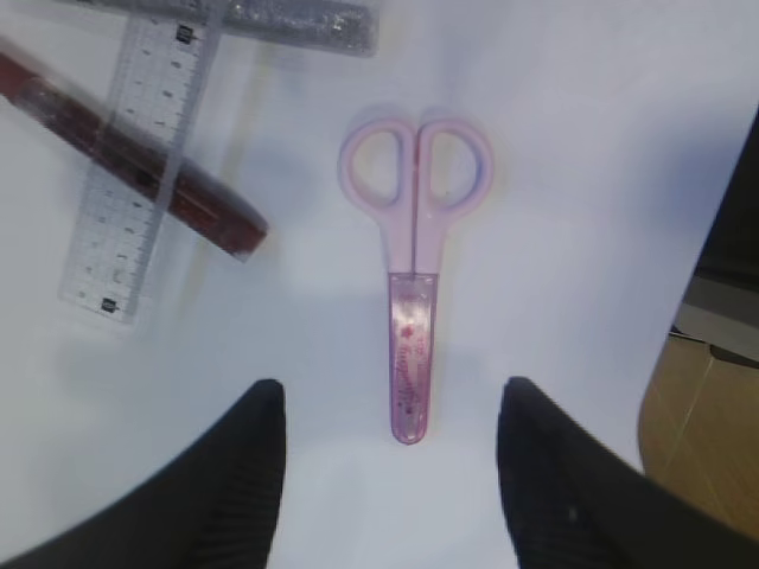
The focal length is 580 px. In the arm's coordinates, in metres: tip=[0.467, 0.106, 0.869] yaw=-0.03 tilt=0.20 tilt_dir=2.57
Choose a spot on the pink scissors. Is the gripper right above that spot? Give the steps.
Pink scissors: at (413, 279)
Going straight down, the gripper lands at: (431, 285)
Gap right in the picture ~ -0.007 m
Gap up in the picture ~ 0.002 m
Picture right, in the arm's axes = (cos(yaw), sin(yaw)) = (cos(-0.03), sin(-0.03)) = (1.000, -0.030)
Picture up, in the arm's axes = (-sin(yaw), cos(yaw)) = (0.030, 1.000)
Move = gap right * picture right + gap up * picture up = -0.007 * (1.000, -0.030) + 0.002 * (0.030, 1.000) = (-0.007, 0.002) m
Goal = tip + move = (0.467, 0.106) + (-0.007, 0.002) = (0.460, 0.108) m
Distance to move = sqrt((-0.007)**2 + 0.002**2) = 0.007 m
Lined up (within 0.02 m)? 0.007 < 0.02, so yes
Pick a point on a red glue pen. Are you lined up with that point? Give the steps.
Red glue pen: at (129, 160)
Going straight down, the gripper lands at: (431, 285)
Gap right in the picture ~ -0.109 m
Gap up in the picture ~ 0.042 m
Picture right, in the arm's axes = (cos(yaw), sin(yaw)) = (cos(-0.03), sin(-0.03)) = (1.000, -0.030)
Picture up, in the arm's axes = (-sin(yaw), cos(yaw)) = (0.030, 1.000)
Move = gap right * picture right + gap up * picture up = -0.109 * (1.000, -0.030) + 0.042 * (0.030, 1.000) = (-0.108, 0.045) m
Goal = tip + move = (0.467, 0.106) + (-0.108, 0.045) = (0.359, 0.151) m
Distance to move = sqrt((-0.108)**2 + 0.045**2) = 0.117 m
Lined up (within 0.02 m)? 0.117 >= 0.02, so no
